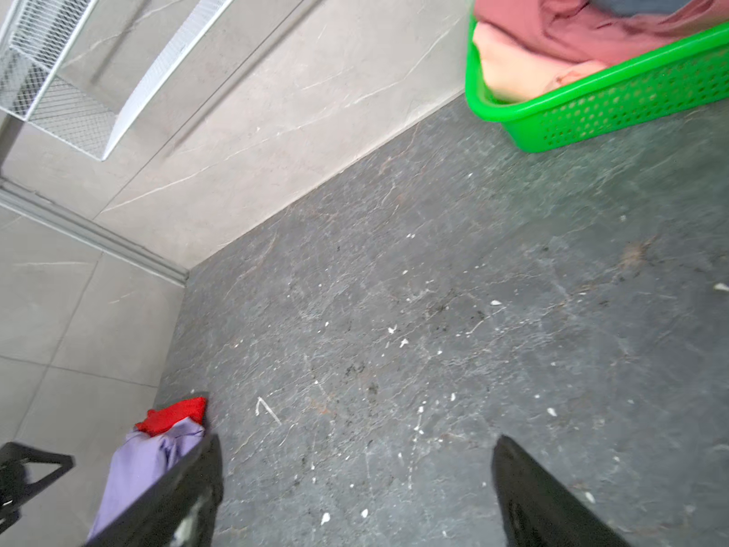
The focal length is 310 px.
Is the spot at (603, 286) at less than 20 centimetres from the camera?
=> no
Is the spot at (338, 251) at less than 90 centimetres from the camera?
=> yes
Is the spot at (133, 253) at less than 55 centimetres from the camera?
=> no
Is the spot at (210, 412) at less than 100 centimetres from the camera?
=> yes
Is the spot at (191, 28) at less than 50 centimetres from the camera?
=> yes
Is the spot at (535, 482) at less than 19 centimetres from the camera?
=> yes
